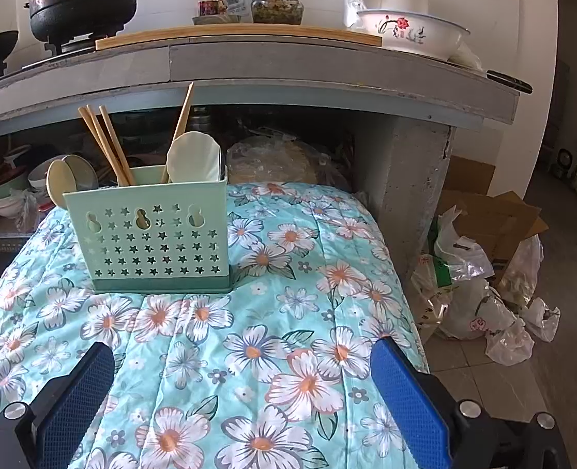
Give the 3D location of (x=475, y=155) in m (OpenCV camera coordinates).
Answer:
(0.788, -0.333, 1.130)

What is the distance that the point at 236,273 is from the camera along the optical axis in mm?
402

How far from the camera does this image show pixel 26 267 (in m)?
0.359

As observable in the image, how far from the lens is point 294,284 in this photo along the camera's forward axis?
38.4cm

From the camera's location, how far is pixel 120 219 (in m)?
0.308

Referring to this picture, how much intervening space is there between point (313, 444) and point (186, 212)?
25.7 cm

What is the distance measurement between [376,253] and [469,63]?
0.475 m

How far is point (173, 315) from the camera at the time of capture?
1.095ft

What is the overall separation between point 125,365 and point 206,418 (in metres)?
0.104

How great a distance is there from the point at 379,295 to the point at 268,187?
312mm

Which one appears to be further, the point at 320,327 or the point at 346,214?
the point at 346,214

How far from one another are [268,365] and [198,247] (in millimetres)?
150

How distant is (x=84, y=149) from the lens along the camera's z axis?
80.2cm

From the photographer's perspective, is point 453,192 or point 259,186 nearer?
point 259,186

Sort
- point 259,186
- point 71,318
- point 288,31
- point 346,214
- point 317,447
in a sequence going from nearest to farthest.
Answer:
point 317,447 → point 71,318 → point 288,31 → point 346,214 → point 259,186

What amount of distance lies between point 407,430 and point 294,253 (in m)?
0.355

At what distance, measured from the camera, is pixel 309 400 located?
261 millimetres

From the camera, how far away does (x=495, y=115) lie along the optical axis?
0.468m

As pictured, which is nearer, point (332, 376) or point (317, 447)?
point (317, 447)

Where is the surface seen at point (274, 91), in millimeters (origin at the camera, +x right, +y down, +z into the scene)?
(-15, -224, 463)

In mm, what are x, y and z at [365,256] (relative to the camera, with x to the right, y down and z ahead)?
(109, 29, 440)

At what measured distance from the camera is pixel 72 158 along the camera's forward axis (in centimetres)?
30.8

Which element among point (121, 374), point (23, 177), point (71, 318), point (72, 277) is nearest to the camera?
point (121, 374)
